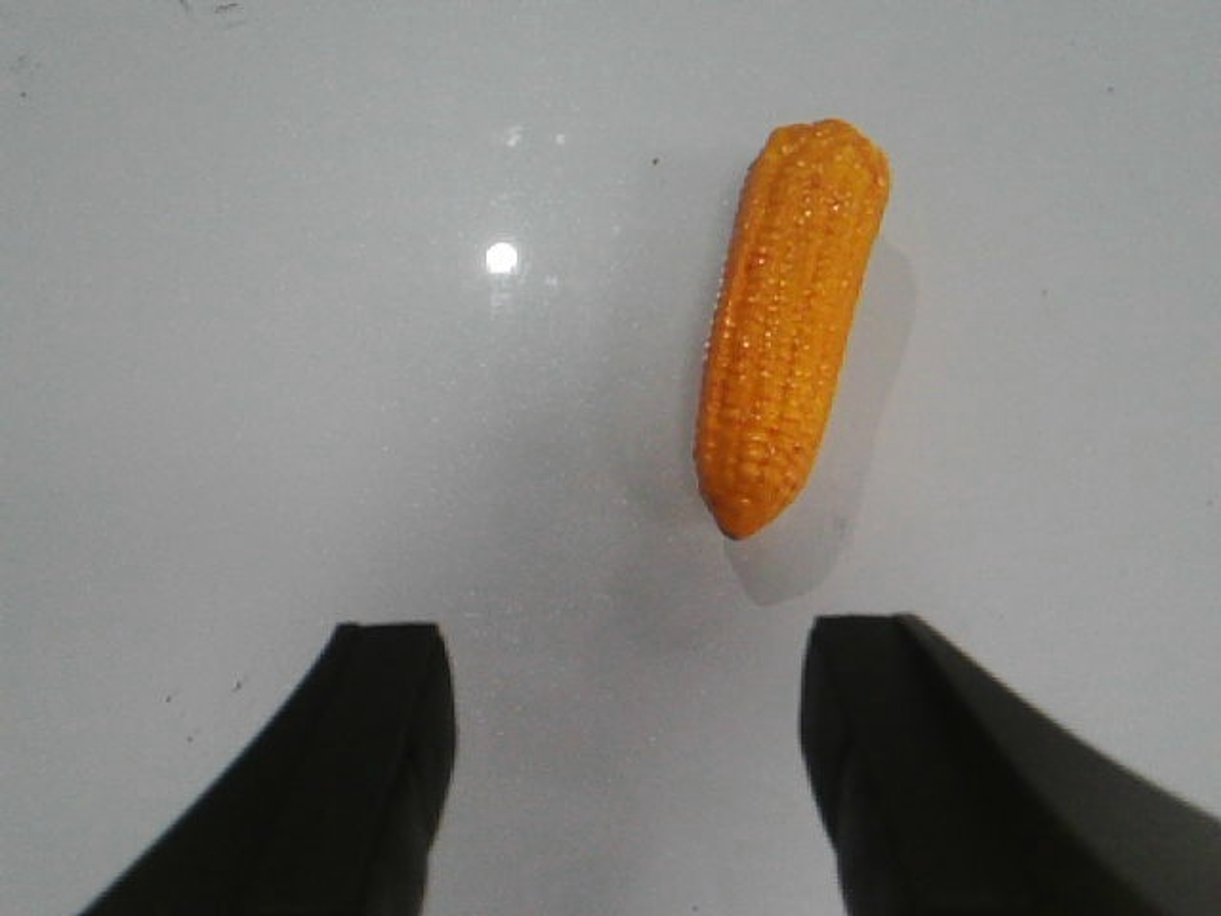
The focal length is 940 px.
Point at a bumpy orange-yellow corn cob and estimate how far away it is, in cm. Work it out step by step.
Location: (811, 205)
Opposite edges: (725, 531), (834, 120)
Span in the image = sqrt((834 - 725)^2 + (531 - 120)^2) = 425 px
True span: about 13.5 cm
Depth = focal length * true span / span in the image = 940 * 13.5 / 425 = 29.9 cm
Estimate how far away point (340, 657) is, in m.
0.10
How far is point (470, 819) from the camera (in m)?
0.28
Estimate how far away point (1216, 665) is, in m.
0.27
